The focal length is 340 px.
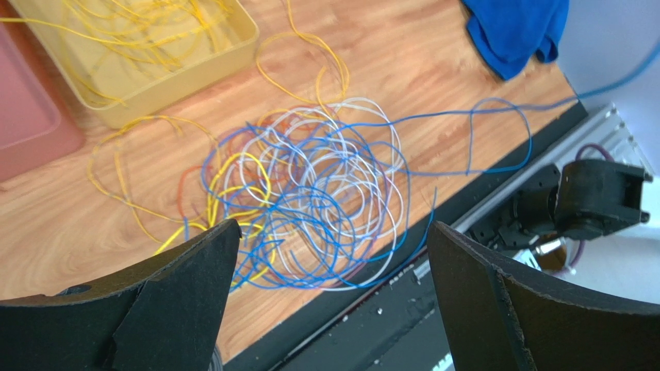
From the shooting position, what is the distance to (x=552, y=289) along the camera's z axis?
2.94 inches

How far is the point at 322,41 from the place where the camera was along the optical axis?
0.442 meters

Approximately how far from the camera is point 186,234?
350mm

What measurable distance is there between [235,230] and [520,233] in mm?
444

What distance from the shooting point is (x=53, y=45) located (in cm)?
34.3

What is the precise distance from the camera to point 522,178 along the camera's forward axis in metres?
0.501

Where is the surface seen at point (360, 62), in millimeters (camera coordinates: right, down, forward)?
(35, -172, 455)

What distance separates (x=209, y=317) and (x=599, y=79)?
0.740 m

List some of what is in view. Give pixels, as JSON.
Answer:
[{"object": "cables", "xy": [310, 201]}]

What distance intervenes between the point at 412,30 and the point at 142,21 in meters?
0.356

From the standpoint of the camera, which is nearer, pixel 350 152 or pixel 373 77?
pixel 350 152

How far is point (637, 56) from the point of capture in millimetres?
534

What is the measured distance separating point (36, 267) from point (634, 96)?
863mm

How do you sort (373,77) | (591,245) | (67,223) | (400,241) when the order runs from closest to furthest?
(67,223), (400,241), (373,77), (591,245)

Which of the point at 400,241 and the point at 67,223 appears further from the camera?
the point at 400,241

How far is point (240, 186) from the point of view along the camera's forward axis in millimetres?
372

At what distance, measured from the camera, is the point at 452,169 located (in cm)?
47.1

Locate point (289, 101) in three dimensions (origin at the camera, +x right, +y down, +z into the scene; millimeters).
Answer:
(-56, -108, 413)
